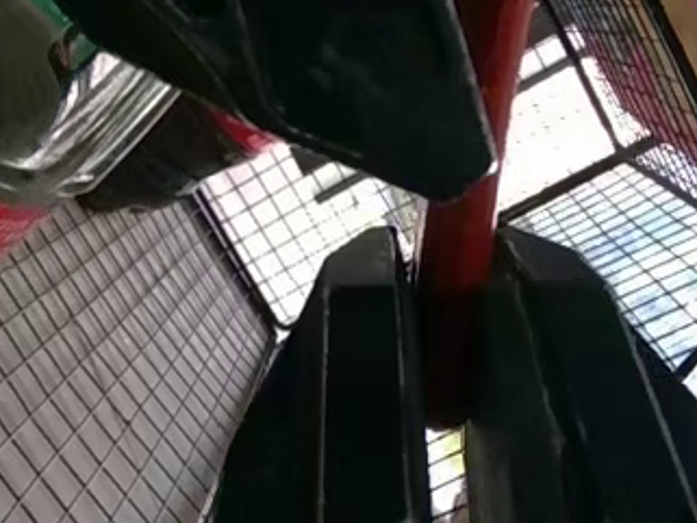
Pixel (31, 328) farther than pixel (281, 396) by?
17.6 cm
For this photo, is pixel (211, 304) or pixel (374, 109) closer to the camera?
pixel (374, 109)
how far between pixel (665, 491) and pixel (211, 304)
32.1 cm
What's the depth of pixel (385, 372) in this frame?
6.9 cm
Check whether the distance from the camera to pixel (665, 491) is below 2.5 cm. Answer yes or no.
no
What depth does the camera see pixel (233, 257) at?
42.6 cm
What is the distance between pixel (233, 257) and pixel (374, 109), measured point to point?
36.8 cm
